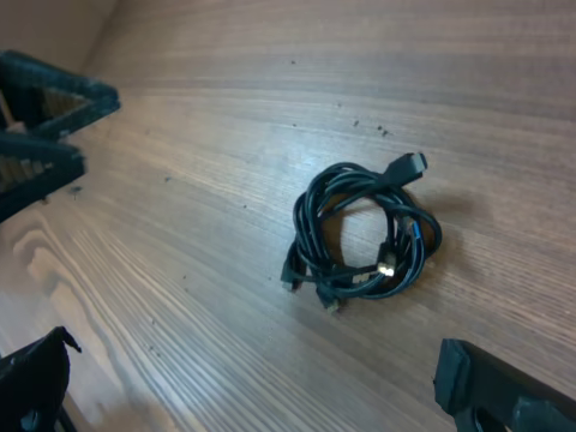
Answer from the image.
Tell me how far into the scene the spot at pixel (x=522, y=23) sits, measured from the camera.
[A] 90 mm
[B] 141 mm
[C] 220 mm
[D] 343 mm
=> [D]
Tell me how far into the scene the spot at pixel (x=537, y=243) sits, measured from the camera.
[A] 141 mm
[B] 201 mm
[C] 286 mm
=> [C]
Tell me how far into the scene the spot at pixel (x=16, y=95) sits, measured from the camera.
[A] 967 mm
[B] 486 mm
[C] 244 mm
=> [C]
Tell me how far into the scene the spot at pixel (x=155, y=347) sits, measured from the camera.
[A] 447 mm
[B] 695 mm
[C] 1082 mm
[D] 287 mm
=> [A]
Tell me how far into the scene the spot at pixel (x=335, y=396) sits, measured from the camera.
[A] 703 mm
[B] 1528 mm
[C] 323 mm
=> [C]
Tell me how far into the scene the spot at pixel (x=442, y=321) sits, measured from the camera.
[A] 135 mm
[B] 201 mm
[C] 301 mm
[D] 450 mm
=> [C]
